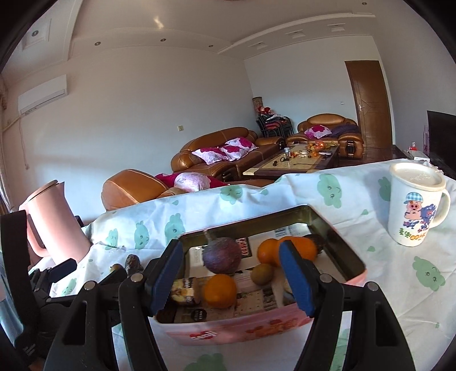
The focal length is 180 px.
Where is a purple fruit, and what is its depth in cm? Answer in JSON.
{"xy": [222, 255], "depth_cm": 19.7}
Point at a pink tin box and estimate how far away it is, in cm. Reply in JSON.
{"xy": [338, 259], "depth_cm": 17.5}
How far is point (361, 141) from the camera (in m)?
2.37
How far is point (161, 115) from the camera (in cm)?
244.2
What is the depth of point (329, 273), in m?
0.17
